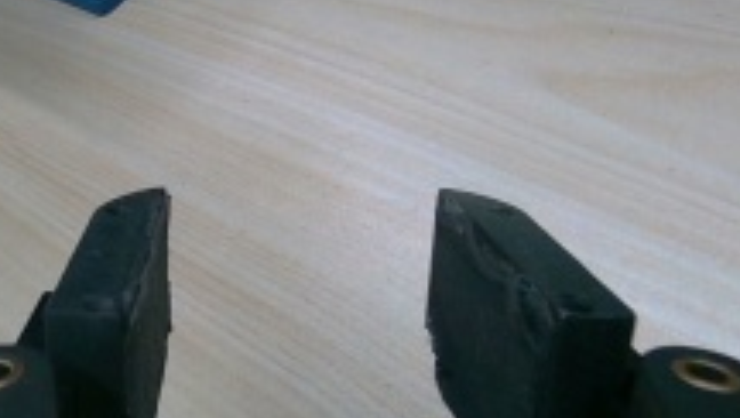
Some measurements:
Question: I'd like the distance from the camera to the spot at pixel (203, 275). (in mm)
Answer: 180 mm

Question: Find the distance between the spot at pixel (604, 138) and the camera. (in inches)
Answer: 7.5 in

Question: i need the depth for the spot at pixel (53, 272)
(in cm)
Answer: 18.6 cm

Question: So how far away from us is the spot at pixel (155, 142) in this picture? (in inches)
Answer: 8.3 in

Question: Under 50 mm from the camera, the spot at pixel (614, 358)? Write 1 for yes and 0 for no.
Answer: 0

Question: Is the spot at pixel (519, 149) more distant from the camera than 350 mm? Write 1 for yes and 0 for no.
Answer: 0

